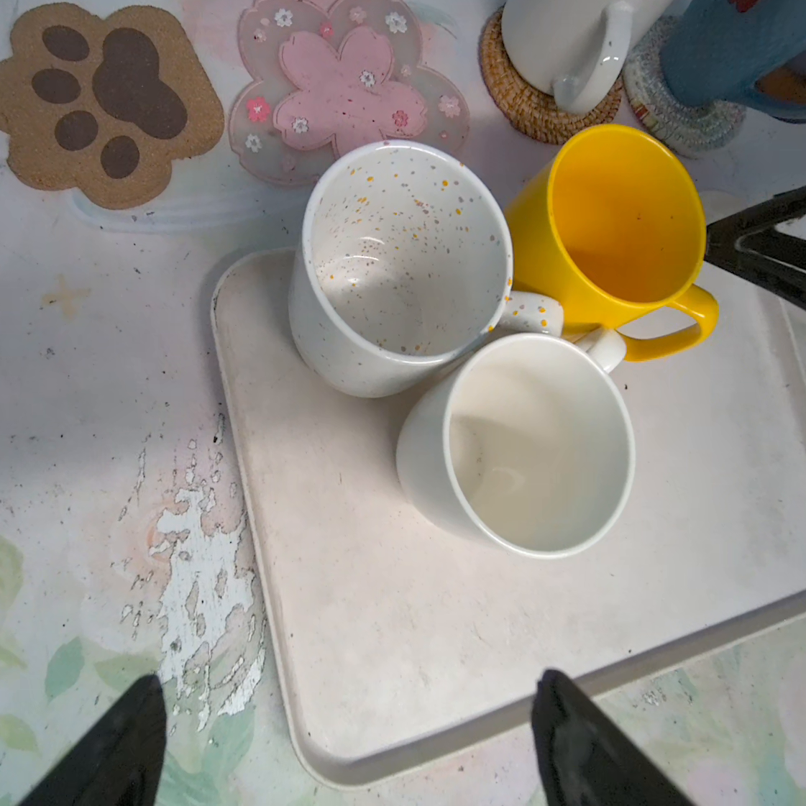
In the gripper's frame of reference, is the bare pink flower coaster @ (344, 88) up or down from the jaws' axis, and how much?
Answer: Move 11 centimetres up.
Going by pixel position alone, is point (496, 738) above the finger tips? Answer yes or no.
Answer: No.
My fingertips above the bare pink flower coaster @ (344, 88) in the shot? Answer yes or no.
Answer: No.
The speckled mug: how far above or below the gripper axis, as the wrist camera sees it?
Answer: It's 1 centimetre up.
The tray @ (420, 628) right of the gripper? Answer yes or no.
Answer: Yes.
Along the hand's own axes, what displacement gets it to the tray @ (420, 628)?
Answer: Shift 4 centimetres right, 14 centimetres down and 12 centimetres forward.
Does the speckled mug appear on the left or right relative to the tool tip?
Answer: Right.
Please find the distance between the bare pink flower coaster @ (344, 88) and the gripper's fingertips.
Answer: 31 centimetres from the fingertips.
